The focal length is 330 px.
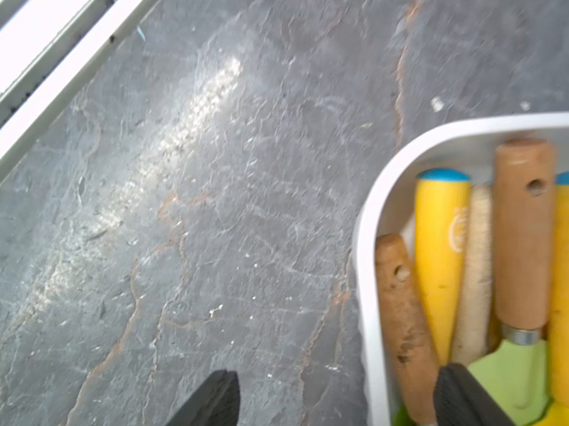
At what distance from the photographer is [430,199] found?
142mm

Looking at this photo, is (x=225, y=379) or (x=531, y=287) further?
(x=531, y=287)

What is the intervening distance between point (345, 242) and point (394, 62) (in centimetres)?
10.4

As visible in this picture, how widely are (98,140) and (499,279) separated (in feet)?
0.684

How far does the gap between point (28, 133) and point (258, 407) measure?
0.575 feet

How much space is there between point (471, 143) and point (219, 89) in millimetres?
132

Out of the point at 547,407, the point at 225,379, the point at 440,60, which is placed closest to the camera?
the point at 225,379

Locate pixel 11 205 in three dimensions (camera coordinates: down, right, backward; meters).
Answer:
(-0.003, -0.131, -0.185)

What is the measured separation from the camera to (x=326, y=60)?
0.613ft

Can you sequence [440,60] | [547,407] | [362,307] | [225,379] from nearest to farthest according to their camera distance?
[225,379]
[362,307]
[547,407]
[440,60]

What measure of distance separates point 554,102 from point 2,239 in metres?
0.318

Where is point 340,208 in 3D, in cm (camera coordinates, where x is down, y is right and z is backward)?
(-0.3, 3.3, -18.3)

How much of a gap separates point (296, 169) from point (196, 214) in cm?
5.7

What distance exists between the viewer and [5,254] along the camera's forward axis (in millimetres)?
183

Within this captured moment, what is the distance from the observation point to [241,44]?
0.187 m

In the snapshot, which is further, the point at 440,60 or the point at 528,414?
the point at 440,60

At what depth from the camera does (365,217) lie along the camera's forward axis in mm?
118

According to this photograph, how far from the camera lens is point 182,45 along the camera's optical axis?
0.188 metres

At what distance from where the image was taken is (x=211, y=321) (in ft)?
0.593

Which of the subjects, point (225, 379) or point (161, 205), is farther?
point (161, 205)

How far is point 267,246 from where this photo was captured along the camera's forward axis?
7.17 inches

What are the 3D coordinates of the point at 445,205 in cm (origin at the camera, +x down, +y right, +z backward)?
(-0.3, 7.3, -13.9)

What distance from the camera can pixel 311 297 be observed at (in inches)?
7.12
